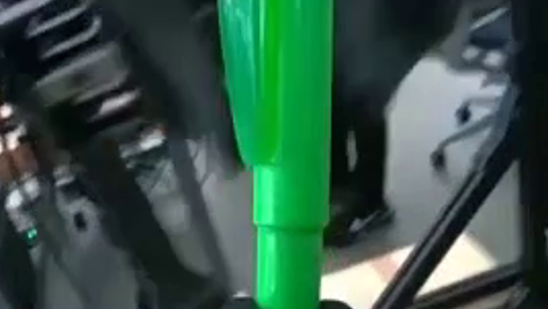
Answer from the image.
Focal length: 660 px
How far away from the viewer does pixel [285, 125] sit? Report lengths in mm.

The camera is 94 mm from pixel [285, 125].

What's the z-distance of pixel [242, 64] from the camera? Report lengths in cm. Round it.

10 cm, roughly.

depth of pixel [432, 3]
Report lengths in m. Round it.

Roughly 0.21 m from the viewpoint.

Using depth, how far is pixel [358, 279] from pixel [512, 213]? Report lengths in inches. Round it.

roughly 8 in

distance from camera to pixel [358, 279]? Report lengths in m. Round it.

Approximately 0.75 m.

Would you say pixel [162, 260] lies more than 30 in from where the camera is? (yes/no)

no

